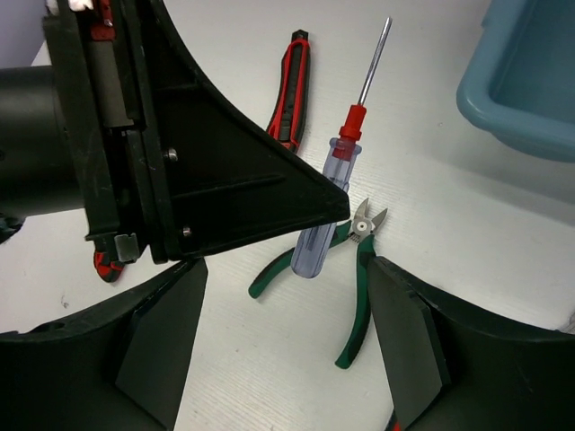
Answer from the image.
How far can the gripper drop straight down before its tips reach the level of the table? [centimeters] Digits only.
20.0
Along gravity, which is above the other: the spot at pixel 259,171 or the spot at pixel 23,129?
spot at pixel 23,129
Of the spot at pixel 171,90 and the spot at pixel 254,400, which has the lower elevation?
spot at pixel 254,400
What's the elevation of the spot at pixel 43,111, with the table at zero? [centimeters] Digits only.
26.6
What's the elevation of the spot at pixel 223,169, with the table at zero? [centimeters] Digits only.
22.6
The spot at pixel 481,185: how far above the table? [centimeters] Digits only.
0.0
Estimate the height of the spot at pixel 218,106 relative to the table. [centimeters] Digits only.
23.8
